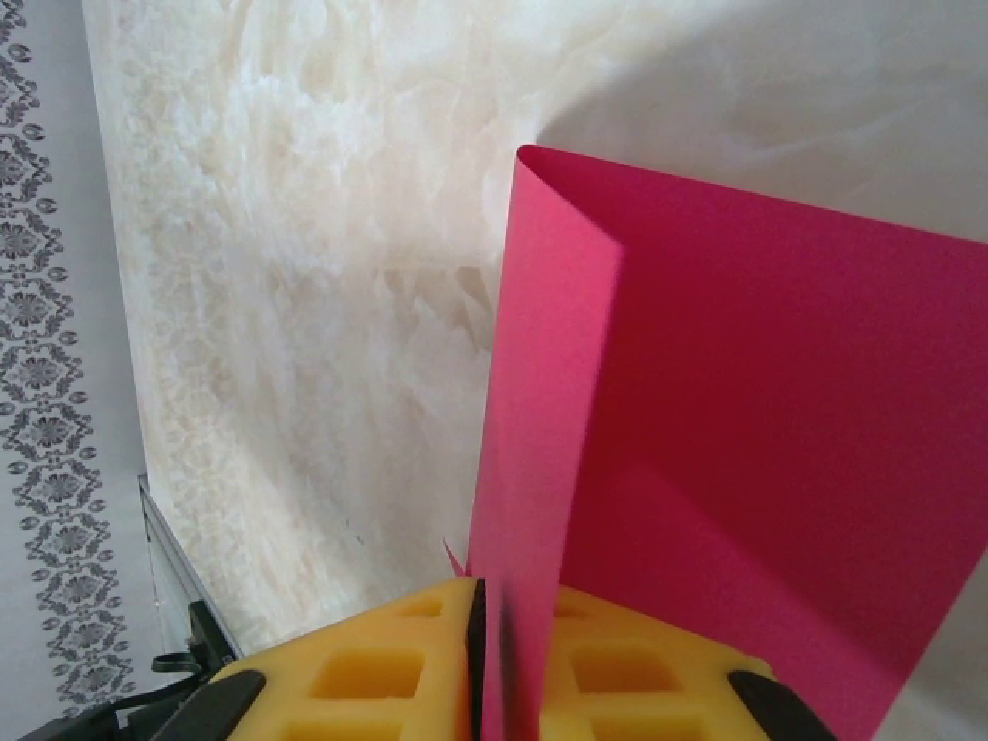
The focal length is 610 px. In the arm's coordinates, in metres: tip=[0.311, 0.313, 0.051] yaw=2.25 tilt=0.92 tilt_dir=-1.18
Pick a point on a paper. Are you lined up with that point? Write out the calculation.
Paper: pixel (735, 436)
Where the gripper would land, going straight down: (611, 553)
Offset right in the image ≈ 0.018 m
Offset up in the image ≈ 0.025 m
Image right, in the arm's axes = (cos(yaw), sin(yaw)) = (cos(2.25), sin(2.25)) = (-0.628, 0.778)
Image up, in the arm's axes = (-sin(yaw), cos(yaw)) = (-0.778, -0.628)
Move = offset right × image right + offset up × image up = 0.018 × (-0.628, 0.778) + 0.025 × (-0.778, -0.628) = (-0.031, -0.002) m
New position = tip + move = (0.311, 0.313) + (-0.031, -0.002) = (0.280, 0.311) m
Distance to move = √((-0.031)² + (-0.002)²) = 0.031 m
Lined up (within 0.02 m)? 0.031 ≥ 0.02, so no
